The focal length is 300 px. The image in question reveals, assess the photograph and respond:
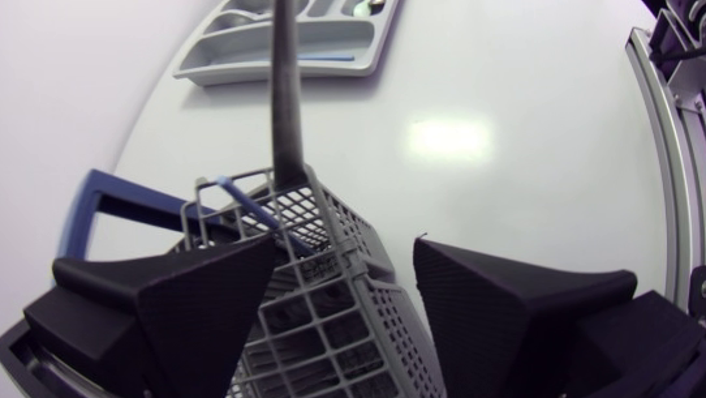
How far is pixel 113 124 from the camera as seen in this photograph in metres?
0.479

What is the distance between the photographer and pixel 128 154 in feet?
1.584

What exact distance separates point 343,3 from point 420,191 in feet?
0.906

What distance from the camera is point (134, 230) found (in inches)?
15.34

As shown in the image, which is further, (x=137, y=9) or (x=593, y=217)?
(x=137, y=9)

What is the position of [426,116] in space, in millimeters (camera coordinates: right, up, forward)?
(74, 81, 280)

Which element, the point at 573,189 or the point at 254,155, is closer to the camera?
the point at 573,189

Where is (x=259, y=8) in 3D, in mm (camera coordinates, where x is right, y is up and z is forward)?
(-186, 368, 471)

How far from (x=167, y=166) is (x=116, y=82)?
304 mm

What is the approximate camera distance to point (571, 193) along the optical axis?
20.7cm

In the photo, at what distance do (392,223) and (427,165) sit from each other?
6.3cm

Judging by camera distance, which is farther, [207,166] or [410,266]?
[207,166]

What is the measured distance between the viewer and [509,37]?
0.277 m

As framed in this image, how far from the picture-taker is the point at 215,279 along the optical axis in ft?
0.231

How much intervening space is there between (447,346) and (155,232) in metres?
0.430

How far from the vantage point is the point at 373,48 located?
294 mm

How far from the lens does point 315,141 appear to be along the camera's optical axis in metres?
0.316

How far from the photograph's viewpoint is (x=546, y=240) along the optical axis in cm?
20.4

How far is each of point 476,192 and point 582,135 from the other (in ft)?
0.420

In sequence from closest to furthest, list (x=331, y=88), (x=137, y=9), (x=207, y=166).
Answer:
(x=331, y=88), (x=207, y=166), (x=137, y=9)

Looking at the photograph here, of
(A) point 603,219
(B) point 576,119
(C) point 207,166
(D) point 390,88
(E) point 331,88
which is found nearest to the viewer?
(A) point 603,219

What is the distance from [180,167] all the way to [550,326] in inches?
18.28

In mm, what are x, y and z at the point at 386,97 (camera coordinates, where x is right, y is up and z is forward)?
(36, 109, 305)
